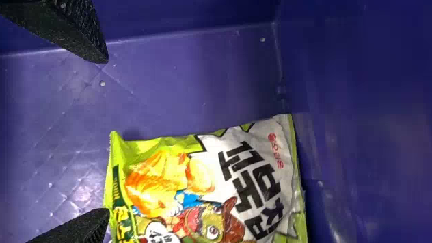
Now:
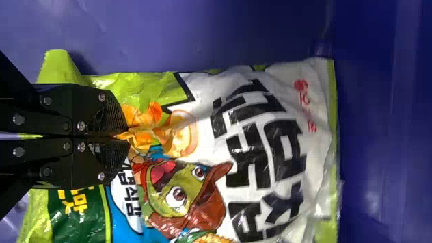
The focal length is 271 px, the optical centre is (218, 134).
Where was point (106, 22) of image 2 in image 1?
[145, 102]
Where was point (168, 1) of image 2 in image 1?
[180, 83]
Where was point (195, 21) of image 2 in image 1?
[198, 91]
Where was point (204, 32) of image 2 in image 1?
[204, 96]
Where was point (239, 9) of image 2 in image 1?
[223, 79]
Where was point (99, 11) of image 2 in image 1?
[141, 96]
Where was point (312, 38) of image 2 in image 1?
[273, 87]
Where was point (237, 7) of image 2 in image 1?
[222, 78]
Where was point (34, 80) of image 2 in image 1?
[108, 143]
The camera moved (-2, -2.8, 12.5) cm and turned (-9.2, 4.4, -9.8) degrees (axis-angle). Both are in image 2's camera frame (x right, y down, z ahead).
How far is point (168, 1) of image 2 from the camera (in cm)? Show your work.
Match in image 1: (180, 83)
Lens distortion: small
Without the rotation = (180, 83) rotated by (9.2, -4.4, 9.8) degrees = (170, 27)
Disparity in y = 27 - 1 = 26 px
Pixels from centre = 27 - 134 = -107 px
Depth = (focal length * move down - pixels from centre * move ahead) / disparity = (271 * (-2.8) - (-107) * 12.5) / 26 = (-758.8 - (-1337.5)) / 26 = 578.7 / 26 = 22.3 cm
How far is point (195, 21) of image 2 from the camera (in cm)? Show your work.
Match in image 1: (198, 91)
Lens distortion: small
Without the rotation = (198, 91) rotated by (9.2, -4.4, 9.8) degrees = (188, 40)
Disparity in y = 40 - 21 = 19 px
Pixels from centre = 40 - 134 = -94 px
Depth = (focal length * move down - pixels from centre * move ahead) / disparity = (271 * (-2.8) - (-94) * 12.5) / 19 = (-758.8 - (-1175)) / 19 = 416.2 / 19 = 21.9 cm
